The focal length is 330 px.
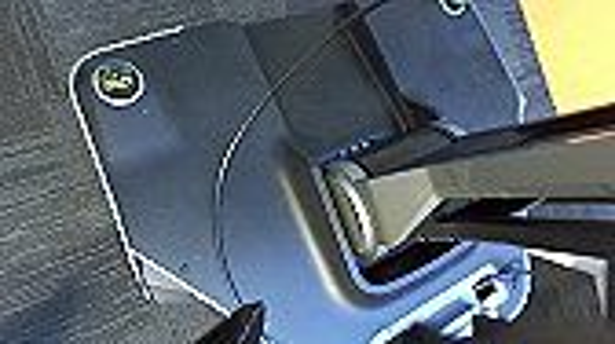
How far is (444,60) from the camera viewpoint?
1.756 feet

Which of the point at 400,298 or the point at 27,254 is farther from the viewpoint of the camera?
the point at 27,254

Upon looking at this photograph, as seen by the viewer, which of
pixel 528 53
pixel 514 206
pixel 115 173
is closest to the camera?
pixel 514 206

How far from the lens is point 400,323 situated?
41.5cm

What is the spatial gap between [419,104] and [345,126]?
114mm

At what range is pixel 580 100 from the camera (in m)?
1.022

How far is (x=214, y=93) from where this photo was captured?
424 millimetres

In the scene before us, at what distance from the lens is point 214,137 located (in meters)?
0.412

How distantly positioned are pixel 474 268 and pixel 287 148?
0.304 metres

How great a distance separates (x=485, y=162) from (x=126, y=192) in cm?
36.1

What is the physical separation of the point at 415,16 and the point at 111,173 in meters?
0.509

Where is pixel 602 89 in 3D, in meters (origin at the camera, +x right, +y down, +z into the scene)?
(0.949, -0.291, 1.034)

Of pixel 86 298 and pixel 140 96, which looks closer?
pixel 140 96

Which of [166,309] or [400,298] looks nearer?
[400,298]

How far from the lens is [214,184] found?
400 millimetres

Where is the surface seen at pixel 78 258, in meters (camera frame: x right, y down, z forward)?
(-0.410, 0.141, 0.596)

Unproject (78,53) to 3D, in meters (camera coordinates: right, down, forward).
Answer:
(-0.428, -0.245, 0.622)

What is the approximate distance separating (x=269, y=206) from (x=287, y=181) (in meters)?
0.040

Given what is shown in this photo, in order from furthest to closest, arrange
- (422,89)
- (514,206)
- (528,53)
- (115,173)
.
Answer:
1. (528,53)
2. (422,89)
3. (115,173)
4. (514,206)

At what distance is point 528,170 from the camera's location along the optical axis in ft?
0.656

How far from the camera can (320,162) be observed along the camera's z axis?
464mm

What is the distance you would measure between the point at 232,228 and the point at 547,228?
12.04 inches

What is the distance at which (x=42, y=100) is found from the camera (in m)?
0.597
